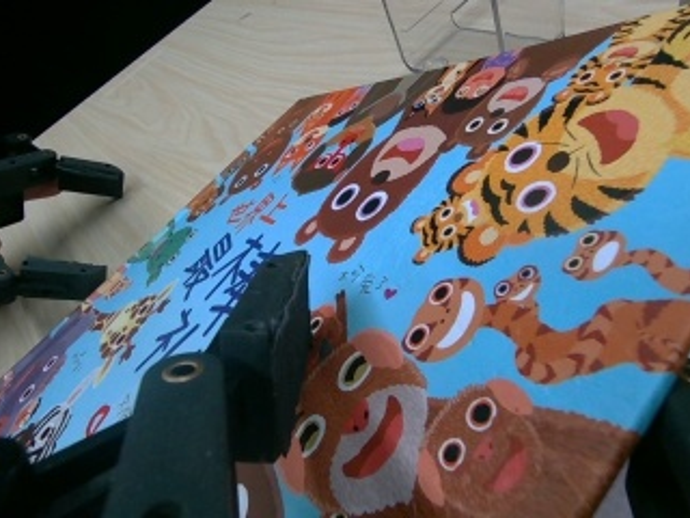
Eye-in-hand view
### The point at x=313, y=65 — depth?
34.4 centimetres.

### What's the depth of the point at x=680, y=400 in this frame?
6.0 centimetres.

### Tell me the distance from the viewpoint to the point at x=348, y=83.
31.0 centimetres.

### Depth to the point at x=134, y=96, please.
45.8 centimetres.

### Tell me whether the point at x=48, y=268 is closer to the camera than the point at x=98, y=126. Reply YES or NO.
YES.

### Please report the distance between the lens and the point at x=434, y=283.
9.3 centimetres.

